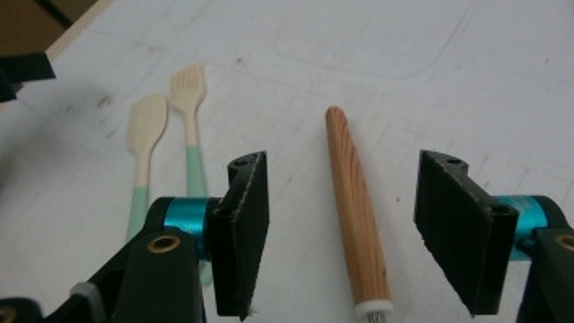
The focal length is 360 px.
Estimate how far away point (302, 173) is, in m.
0.223
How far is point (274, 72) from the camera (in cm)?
28.4
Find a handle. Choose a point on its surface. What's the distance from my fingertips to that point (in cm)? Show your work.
Where the fingertips would meet: pixel (335, 186), depth ≈ 11.2 cm
Handle: pixel (356, 207), depth ≈ 17.7 cm
Forward = object depth − fingertip depth = 17.7 − 11.2 = 6.5 cm
Right of the fingertips ≈ 1.6 cm
Down from the fingertips ≈ 1.5 cm
Distance = √(forward² + right² + down²) = √(6.5² + 1.6² + 1.5²) = 6.9 cm
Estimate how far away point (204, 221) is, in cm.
7.9
